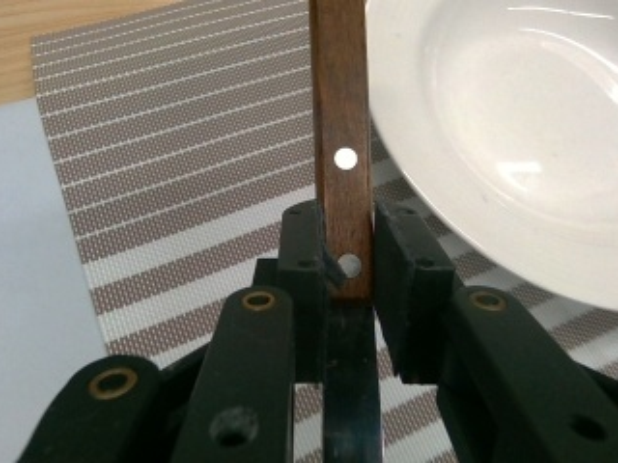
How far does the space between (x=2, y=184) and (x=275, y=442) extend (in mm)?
191

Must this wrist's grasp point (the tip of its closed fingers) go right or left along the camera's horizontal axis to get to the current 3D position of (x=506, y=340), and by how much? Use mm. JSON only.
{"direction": "right", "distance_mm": 19}

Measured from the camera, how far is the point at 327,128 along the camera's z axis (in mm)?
93

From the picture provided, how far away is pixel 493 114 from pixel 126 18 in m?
0.206

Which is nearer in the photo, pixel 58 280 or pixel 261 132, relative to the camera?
pixel 58 280

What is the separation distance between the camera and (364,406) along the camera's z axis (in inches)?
3.71

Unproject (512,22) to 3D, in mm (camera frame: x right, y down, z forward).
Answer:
(111, -114, 227)

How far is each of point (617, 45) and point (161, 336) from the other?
0.274m

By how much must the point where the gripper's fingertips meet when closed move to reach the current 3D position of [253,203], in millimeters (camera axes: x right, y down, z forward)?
(-34, -15, 77)

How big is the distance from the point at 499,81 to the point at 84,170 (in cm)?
21.0

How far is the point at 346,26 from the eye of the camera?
3.85 inches

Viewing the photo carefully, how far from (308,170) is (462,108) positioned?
0.278 feet

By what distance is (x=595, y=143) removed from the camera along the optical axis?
0.214m

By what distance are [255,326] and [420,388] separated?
130 millimetres

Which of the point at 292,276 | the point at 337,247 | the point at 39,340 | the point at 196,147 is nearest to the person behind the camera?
the point at 292,276

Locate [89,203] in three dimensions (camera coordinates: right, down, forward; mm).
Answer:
(-95, -12, 180)

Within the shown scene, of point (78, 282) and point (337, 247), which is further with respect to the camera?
point (78, 282)

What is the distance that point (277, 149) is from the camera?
0.658 feet

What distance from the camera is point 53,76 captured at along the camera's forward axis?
0.669 ft

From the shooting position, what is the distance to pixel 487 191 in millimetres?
178

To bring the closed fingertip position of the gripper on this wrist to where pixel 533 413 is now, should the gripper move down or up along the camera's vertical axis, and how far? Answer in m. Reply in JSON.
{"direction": "down", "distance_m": 0.018}

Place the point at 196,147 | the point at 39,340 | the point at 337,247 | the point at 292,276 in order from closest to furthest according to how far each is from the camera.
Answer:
1. the point at 292,276
2. the point at 337,247
3. the point at 39,340
4. the point at 196,147

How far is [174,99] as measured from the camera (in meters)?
0.204

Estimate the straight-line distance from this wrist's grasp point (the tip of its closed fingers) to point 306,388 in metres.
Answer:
0.080

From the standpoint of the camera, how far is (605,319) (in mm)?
190

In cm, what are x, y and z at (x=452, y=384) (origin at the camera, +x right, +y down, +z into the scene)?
(2.4, 2.5, 6.9)
